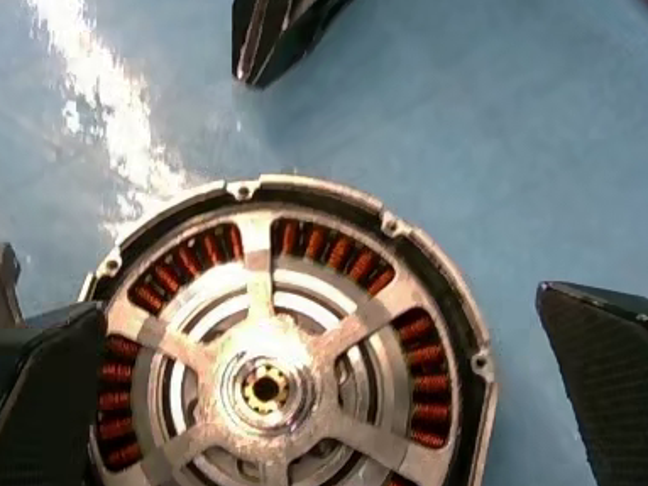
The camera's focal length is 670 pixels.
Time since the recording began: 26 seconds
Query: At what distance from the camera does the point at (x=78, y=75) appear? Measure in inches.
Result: 7.2 in
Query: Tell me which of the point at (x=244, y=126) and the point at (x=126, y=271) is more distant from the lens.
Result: the point at (x=244, y=126)
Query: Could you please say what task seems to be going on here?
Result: Possibly handling or assembling a motor
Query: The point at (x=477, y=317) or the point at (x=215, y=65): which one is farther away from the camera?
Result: the point at (x=215, y=65)
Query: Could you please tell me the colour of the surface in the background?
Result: Light blue
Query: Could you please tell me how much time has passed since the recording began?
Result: 26 seconds
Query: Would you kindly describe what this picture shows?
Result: A round metal device with a spoked cover and copper-coloured wire coils sits on a smooth surface, with dark gripper fingers around the edges of the view.
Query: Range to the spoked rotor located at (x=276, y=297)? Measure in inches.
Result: 5.3 in
